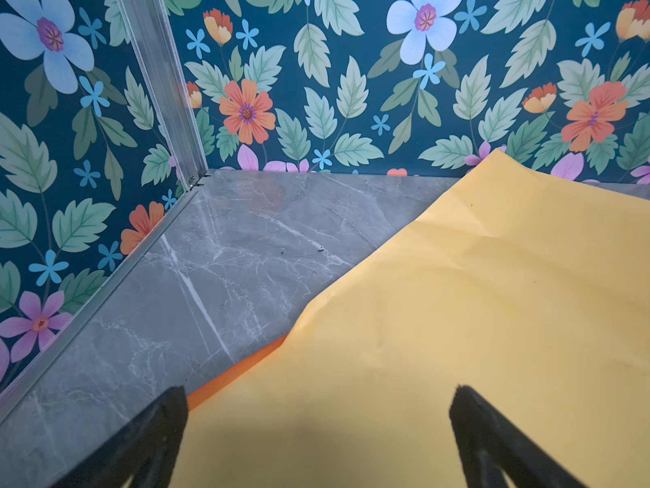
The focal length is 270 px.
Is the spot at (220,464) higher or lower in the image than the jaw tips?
The spot at (220,464) is lower in the image.
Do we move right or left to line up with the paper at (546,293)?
With the gripper as reference, the paper sits to the right.
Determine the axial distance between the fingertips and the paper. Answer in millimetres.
The approach depth from the fingertips to the paper is about 140mm.
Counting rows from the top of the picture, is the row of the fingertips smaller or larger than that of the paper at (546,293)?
The row number is larger for the fingertips.
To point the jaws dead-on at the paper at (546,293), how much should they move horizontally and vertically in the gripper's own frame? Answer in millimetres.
The in-plane displacement from the gripper axis to the paper at (546,293) amounts to 208mm right and 60mm down.
